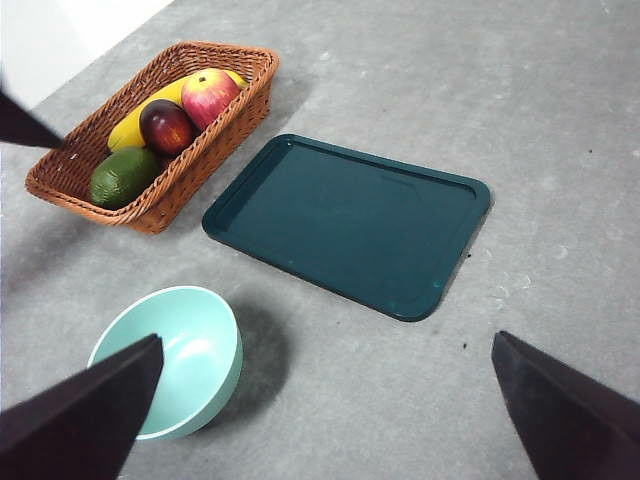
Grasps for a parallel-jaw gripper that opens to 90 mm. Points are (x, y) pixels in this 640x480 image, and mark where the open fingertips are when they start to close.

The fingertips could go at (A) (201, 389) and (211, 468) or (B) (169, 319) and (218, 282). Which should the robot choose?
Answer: A

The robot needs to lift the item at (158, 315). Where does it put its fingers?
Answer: [[199, 343], [271, 310]]

